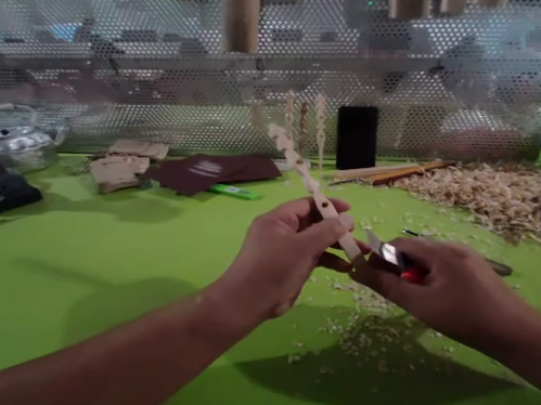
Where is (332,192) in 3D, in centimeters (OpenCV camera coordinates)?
(11.3, -2.5, 61.6)

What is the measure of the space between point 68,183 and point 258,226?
22.13 inches

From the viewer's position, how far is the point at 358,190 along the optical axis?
0.61 meters

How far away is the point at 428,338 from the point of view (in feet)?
1.06

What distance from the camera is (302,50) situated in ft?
16.09

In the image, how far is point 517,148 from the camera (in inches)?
28.61

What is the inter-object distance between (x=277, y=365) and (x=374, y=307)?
0.381ft

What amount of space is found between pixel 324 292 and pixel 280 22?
6.15m

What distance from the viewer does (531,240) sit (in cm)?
44.7

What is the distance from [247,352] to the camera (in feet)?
1.06

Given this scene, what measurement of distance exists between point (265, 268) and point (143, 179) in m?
0.49

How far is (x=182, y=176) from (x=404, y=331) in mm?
499

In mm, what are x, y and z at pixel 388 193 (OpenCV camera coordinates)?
(207, -20, 590)

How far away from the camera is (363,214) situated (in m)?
0.53

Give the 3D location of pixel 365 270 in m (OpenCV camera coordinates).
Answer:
(0.078, 0.072, 0.288)

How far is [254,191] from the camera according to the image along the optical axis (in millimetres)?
608

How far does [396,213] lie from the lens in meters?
0.52

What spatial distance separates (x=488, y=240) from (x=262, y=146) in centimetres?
52.2
